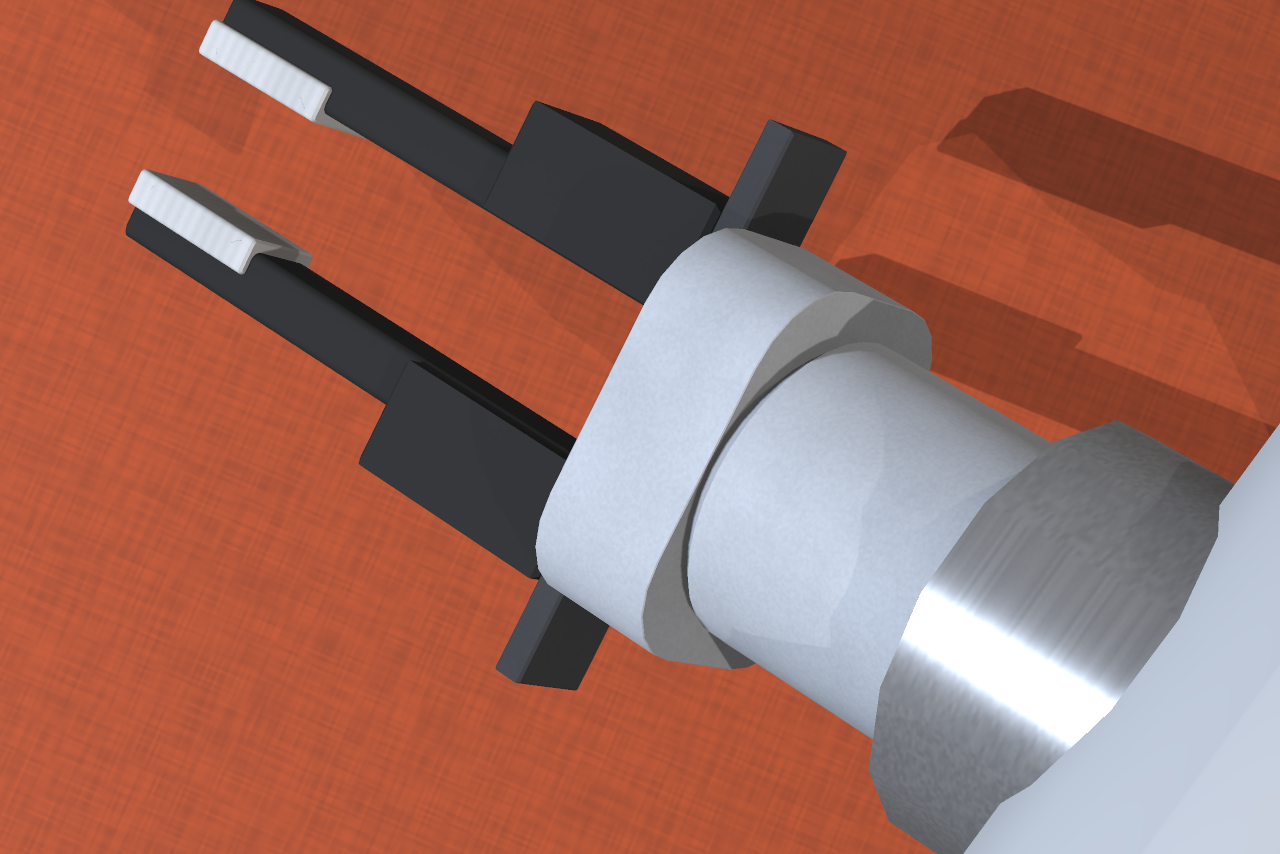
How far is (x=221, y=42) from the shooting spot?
2.437 feet

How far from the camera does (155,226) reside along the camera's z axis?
2.453ft

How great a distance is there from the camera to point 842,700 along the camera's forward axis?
644 millimetres

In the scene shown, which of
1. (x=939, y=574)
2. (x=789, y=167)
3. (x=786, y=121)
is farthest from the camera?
(x=786, y=121)

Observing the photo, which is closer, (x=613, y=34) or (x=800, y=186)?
(x=800, y=186)

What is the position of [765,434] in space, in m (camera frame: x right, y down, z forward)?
(0.021, 0.001, 0.646)

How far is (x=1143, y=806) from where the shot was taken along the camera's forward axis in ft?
1.888

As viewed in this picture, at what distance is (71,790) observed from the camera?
0.869 meters

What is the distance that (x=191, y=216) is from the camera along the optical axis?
2.432 ft

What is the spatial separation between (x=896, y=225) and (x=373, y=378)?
0.683 ft

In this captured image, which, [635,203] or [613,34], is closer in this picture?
[635,203]

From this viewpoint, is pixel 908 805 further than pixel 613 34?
No

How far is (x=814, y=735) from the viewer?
0.873m

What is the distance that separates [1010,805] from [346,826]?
0.292 meters

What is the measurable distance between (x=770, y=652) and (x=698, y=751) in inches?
8.80

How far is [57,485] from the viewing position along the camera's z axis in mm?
879

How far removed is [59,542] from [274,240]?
160mm

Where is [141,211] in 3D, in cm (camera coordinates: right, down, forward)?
(-9.5, -4.1, 75.0)

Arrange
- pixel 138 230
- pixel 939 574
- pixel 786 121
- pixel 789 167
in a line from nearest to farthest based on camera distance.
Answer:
1. pixel 939 574
2. pixel 789 167
3. pixel 138 230
4. pixel 786 121

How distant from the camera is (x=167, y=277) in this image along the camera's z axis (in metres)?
0.887

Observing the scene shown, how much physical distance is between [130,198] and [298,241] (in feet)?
0.458

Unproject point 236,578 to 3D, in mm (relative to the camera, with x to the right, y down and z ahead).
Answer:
(-90, 34, 877)
